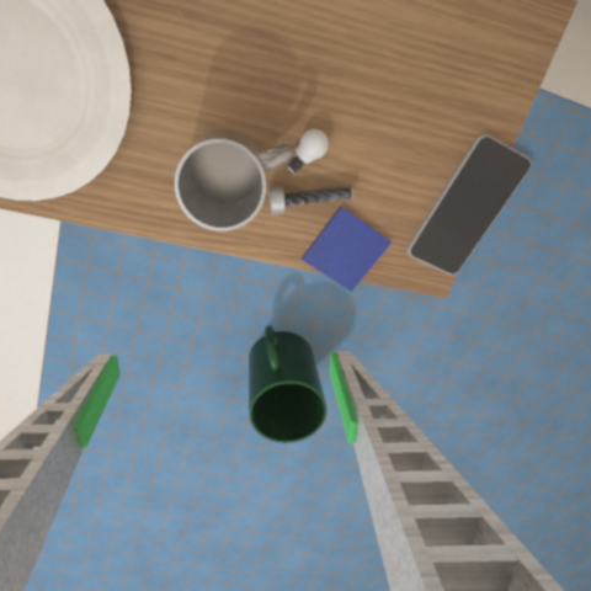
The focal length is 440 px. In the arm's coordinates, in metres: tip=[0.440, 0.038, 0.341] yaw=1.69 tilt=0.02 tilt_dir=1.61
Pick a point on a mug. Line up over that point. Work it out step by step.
Mug: pixel (225, 179)
Spot straight below the gripper: (239, 169)
Gap right in the picture ≈ -0.015 m
Gap up in the picture ≈ -0.010 m
Picture right, in the arm's axes = (cos(yaw), sin(yaw)) = (cos(1.69), sin(1.69)) = (-0.119, 0.993)
Picture up, in the arm's axes = (-sin(yaw), cos(yaw)) = (-0.993, -0.119)
Move = gap right × picture right + gap up × picture up = -0.015 × (-0.119, 0.993) + (-0.010) × (-0.993, -0.119) = (0.012, -0.014) m
New position = tip + move = (0.440, 0.038) + (0.012, -0.014) = (0.452, 0.024) m
Length of the move = √(0.012² + (-0.014)²) = 0.018 m
Lined up already (within 0.02 m)? 0.018 < 0.02, so yes
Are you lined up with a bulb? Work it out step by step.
Bulb: pixel (309, 149)
Spot straight below the gripper: (239, 169)
Gap right in the picture ≈ 0.073 m
Gap up in the picture ≈ 0.022 m
Picture right, in the arm's axes = (cos(yaw), sin(yaw)) = (cos(1.69), sin(1.69)) = (-0.119, 0.993)
Picture up, in the arm's axes = (-sin(yaw), cos(yaw)) = (-0.993, -0.119)
Move = gap right × picture right + gap up × picture up = 0.073 × (-0.119, 0.993) + 0.022 × (-0.993, -0.119) = (-0.031, 0.070) m
New position = tip + move = (0.440, 0.038) + (-0.031, 0.070) = (0.409, 0.108) m
Length of the move = √((-0.031)² + 0.070²) = 0.077 m
Lined up (within 0.02 m)? 0.077 ≥ 0.02, so no
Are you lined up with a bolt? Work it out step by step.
Bolt: pixel (305, 197)
Spot straight below the gripper: (239, 169)
Gap right in the picture ≈ 0.072 m
Gap up in the picture ≈ -0.029 m
Picture right, in the arm's axes = (cos(yaw), sin(yaw)) = (cos(1.69), sin(1.69)) = (-0.119, 0.993)
Picture up, in the arm's axes = (-sin(yaw), cos(yaw)) = (-0.993, -0.119)
Move = gap right × picture right + gap up × picture up = 0.072 × (-0.119, 0.993) + (-0.029) × (-0.993, -0.119) = (0.020, 0.075) m
New position = tip + move = (0.440, 0.038) + (0.020, 0.075) = (0.460, 0.113) m
Length of the move = √(0.020² + 0.075²) = 0.078 m
Lined up (within 0.02 m)? 0.078 ≥ 0.02, so no
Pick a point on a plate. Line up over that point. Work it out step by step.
Plate: pixel (5, 89)
Spot straight below the gripper: (239, 169)
Gap right in the picture ≈ -0.230 m
Gap up in the picture ≈ 0.079 m
Picture right, in the arm's axes = (cos(yaw), sin(yaw)) = (cos(1.69), sin(1.69)) = (-0.119, 0.993)
Picture up, in the arm's axes = (-sin(yaw), cos(yaw)) = (-0.993, -0.119)
Move = gap right × picture right + gap up × picture up = -0.230 × (-0.119, 0.993) + 0.079 × (-0.993, -0.119) = (-0.051, -0.238) m
New position = tip + move = (0.440, 0.038) + (-0.051, -0.238) = (0.389, -0.200) m
Length of the move = √((-0.051)² + (-0.238)²) = 0.243 m
Lined up already (within 0.02 m)? 0.243 ≥ 0.02, so no
